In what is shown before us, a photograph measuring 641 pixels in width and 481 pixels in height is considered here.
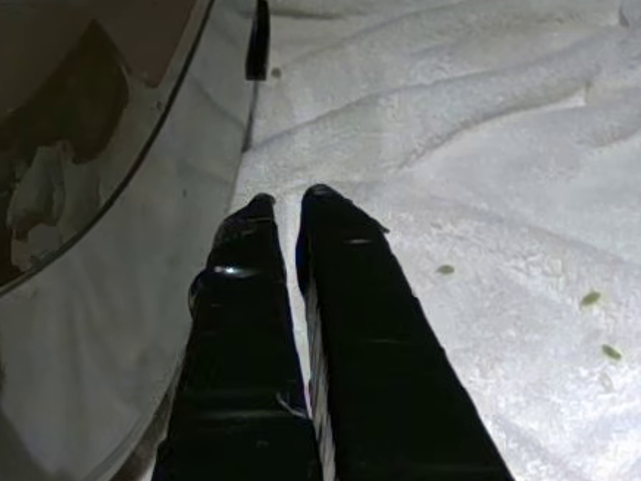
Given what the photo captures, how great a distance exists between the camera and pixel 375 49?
0.542 meters

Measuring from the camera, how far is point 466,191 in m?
0.477

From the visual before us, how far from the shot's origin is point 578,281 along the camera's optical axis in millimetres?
441

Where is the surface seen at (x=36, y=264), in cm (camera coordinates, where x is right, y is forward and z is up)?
(-5.6, 18.3, -0.5)

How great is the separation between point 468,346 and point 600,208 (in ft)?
0.386

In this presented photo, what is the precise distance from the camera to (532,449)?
372 mm

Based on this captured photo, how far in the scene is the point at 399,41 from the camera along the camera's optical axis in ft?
1.794

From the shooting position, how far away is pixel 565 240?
0.460m

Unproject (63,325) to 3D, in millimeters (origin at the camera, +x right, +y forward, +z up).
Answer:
(-59, 212, -20)

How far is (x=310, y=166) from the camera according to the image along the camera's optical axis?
47.4 centimetres

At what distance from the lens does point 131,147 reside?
20.3 cm

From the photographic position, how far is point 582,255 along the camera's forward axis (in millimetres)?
453

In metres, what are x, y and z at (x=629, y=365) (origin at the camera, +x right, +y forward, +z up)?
(0.126, 0.408, -0.052)

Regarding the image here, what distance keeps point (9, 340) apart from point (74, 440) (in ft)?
0.189
